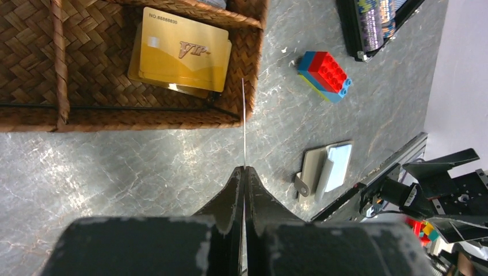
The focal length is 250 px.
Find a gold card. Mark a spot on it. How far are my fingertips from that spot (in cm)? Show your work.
Where the fingertips would meet: at (244, 169), depth ≈ 14.9 cm
Gold card: at (185, 54), depth ≈ 23.8 cm
Ahead = object depth - fingertip depth = 23.8 - 14.9 = 8.9 cm
Right of the fingertips ≈ -5.8 cm
Down from the fingertips ≈ -10.0 cm
Distance = √(ahead² + right² + down²) = √(8.9² + (-5.8)² + (-10.0)²) = 14.6 cm
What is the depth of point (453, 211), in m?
0.426
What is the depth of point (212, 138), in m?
0.320
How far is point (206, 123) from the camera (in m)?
0.221
